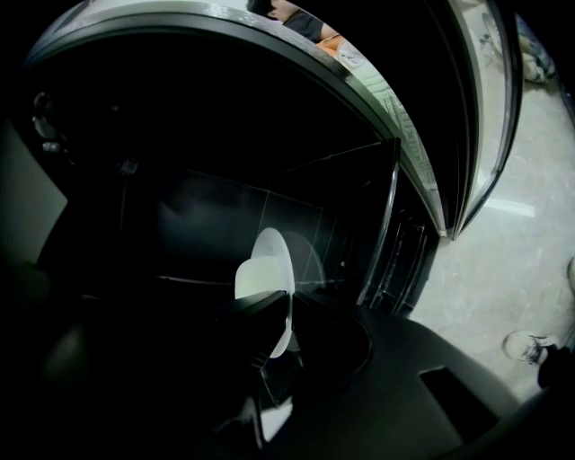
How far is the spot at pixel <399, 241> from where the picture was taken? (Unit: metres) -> 0.502 metres
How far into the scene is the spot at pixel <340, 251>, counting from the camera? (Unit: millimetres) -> 528 millimetres
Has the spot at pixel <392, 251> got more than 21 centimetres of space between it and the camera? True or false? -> true
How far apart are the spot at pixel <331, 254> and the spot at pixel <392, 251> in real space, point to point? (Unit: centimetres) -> 30.4 centimetres
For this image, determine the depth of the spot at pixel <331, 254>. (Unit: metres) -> 0.506 metres
